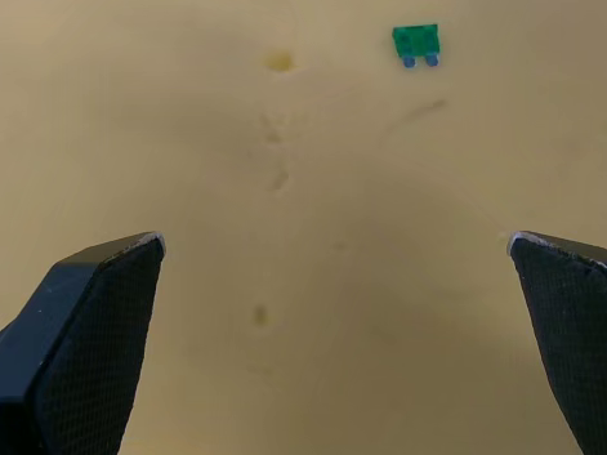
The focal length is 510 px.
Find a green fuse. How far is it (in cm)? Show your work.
Location: (415, 41)
Opposite edges: (395, 48), (439, 45)
Size in pixels = √((439 - 395)² + (48 - 45)²) = 44 px
Real size ≈ 1.9 cm
Depth = focal length × real size / size in pixels = 510 × 1.9 / 44 = 22.0 cm
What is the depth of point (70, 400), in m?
0.063
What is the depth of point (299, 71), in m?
0.215
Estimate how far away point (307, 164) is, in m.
0.198
